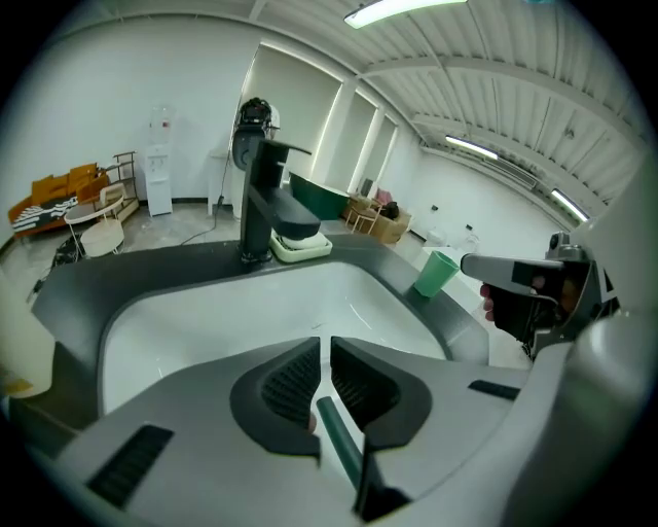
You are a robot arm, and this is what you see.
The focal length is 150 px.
What is the depth value of the spot at (290, 132)? In m, please. No need to be exact.
Answer:
2.3 m
Straight-line distance, the spot at (450, 355) to the spot at (290, 132)? In m, please. No need to be exact.
Answer:
3.4 m
From the camera, how far is the spot at (455, 203)? In m, please. No need to be exact.
Answer:
4.1 m
What distance is the spot at (312, 117) from the camera at? In m, please. No need to be exact.
Answer:
2.3 m
Of the spot at (210, 201) and the spot at (472, 229), which has the smaller depth?
Answer:
the spot at (210, 201)
For this image, is the camera closer to the spot at (450, 355) or not, when compared with the spot at (458, 309)?
Answer:
yes
Next, the distance between the spot at (210, 201) and the spot at (458, 309). In m, please. No need to be exact.
Answer:
2.7 m
